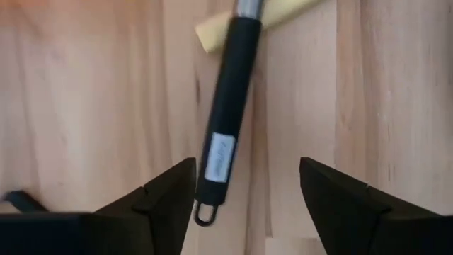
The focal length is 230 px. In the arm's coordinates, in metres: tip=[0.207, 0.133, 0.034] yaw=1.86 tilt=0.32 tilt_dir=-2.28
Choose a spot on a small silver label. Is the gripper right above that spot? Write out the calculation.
Small silver label: at (222, 142)
Spot straight below the gripper: (256, 151)
Offset right in the image ≈ -0.018 m
Offset up in the image ≈ 0.010 m
Image right, in the arm's axes = (cos(yaw), sin(yaw)) = (cos(1.86), sin(1.86)) = (-0.285, 0.958)
Image up, in the arm's axes = (-sin(yaw), cos(yaw)) = (-0.958, -0.285)
Move = offset right * image right + offset up * image up = -0.018 * (-0.285, 0.958) + 0.010 * (-0.958, -0.285) = (-0.004, -0.020) m
New position = tip + move = (0.207, 0.133) + (-0.004, -0.020) = (0.203, 0.113) m
Distance to move = sqrt((-0.004)^2 + (-0.020)^2) = 0.02040 m
Lined up (within 0.02 m)? 0.02040 >= 0.02, so no
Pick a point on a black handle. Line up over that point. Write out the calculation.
Black handle: at (244, 30)
Spot straight below the gripper: (256, 151)
Offset right in the image ≈ -0.006 m
Offset up in the image ≈ 0.073 m
Image right, in the arm's axes = (cos(yaw), sin(yaw)) = (cos(1.86), sin(1.86)) = (-0.285, 0.958)
Image up, in the arm's axes = (-sin(yaw), cos(yaw)) = (-0.958, -0.285)
Move = offset right * image right + offset up * image up = -0.006 * (-0.285, 0.958) + 0.073 * (-0.958, -0.285) = (-0.068, -0.027) m
New position = tip + move = (0.207, 0.133) + (-0.068, -0.027) = (0.139, 0.106) m
Distance to move = sqrt((-0.068)^2 + (-0.027)^2) = 0.073 m
Lined up to begin with (within 0.02 m)? 0.073 >= 0.02, so no
